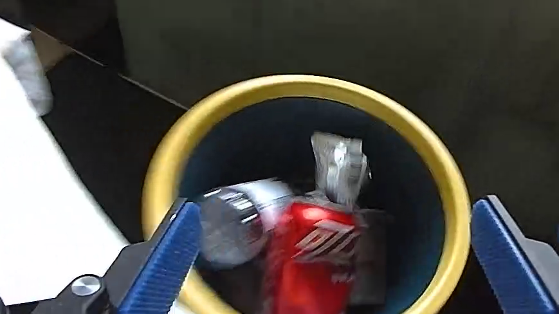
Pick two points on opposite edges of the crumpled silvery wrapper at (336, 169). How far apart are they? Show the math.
Real size ≈ 4.5 cm
Endpoints: (315, 172), (367, 166)
Apparent size = √((367 - 315)² + (172 - 166)²) = 52 px
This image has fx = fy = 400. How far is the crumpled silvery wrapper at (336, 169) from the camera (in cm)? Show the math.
Distance from the camera = focal length · real size / apparent size = 400 · 4.5 / 52 = 34.6 cm
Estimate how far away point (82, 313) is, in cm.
6.1
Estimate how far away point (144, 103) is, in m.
1.045
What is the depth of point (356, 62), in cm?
69.2
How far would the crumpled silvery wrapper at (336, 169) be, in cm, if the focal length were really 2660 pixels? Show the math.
Distance from the camera = focal length · real size / apparent size = 2660 · 4.5 / 52 = 230.2 cm
